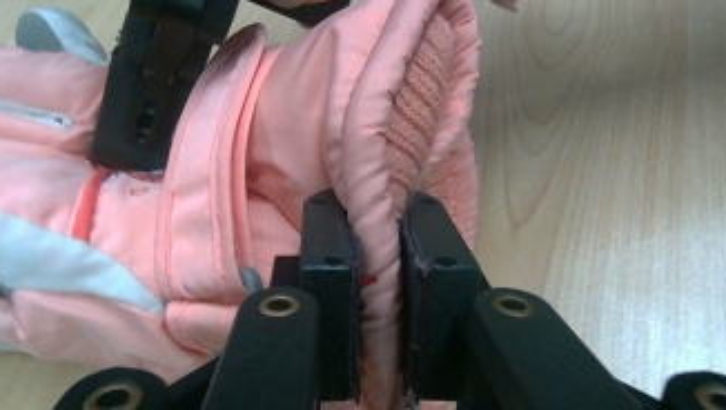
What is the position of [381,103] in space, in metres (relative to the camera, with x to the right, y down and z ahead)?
(0.003, -0.017, 0.084)

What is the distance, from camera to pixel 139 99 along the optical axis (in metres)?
0.10

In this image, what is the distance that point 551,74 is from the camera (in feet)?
0.65

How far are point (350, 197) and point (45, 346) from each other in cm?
7.7

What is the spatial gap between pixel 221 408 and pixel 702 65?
8.21 inches

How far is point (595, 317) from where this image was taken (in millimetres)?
143

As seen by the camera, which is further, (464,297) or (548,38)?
(548,38)

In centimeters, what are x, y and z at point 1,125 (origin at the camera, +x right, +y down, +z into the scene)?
(-10.1, -2.2, 12.6)

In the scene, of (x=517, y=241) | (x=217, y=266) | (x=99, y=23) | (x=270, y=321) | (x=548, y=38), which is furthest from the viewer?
(x=99, y=23)

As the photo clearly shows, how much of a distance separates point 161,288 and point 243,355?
1.67 inches

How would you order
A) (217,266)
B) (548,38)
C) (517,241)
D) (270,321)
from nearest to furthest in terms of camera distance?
(270,321) → (217,266) → (517,241) → (548,38)

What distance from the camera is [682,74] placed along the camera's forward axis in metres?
0.19

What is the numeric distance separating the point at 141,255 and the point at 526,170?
0.434 feet

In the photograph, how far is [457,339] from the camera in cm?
7.6

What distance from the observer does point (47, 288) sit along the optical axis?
9.3 centimetres

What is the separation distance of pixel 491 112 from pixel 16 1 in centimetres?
35.8

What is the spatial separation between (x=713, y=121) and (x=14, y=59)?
22.4cm

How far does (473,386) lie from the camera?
2.86 inches

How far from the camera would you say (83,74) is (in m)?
0.13

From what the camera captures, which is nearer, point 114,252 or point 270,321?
point 270,321

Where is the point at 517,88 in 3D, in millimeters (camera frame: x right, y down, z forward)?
(61, -46, 197)

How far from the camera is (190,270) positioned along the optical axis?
8.9 centimetres

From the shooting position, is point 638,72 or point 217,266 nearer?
point 217,266
